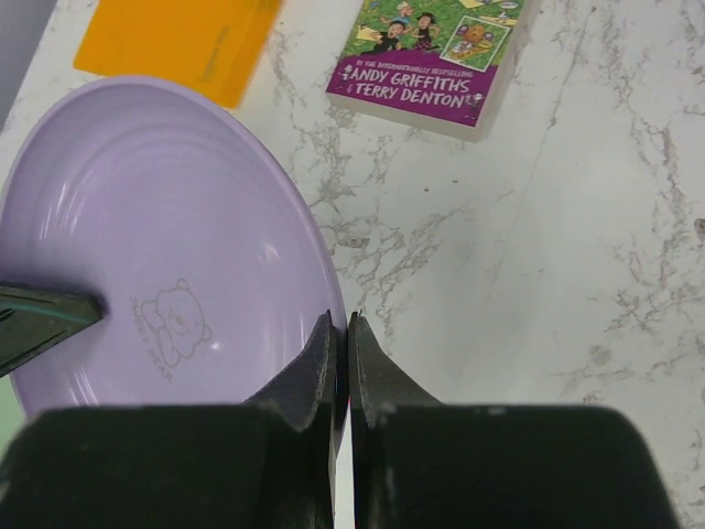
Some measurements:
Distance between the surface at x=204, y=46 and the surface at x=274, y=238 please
~13.7in
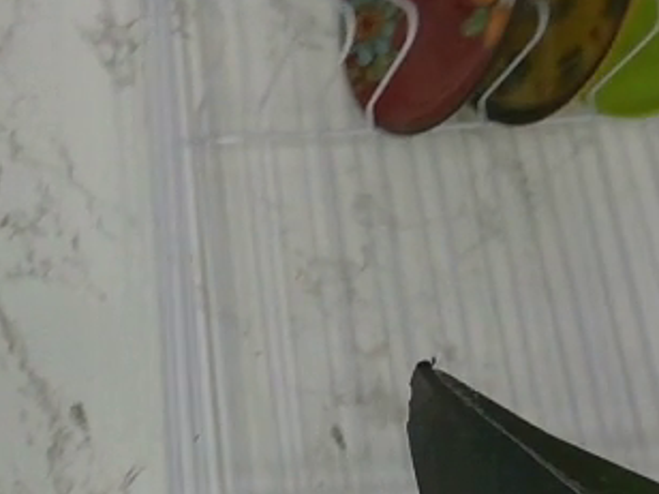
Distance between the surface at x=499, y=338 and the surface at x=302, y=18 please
~8.4in
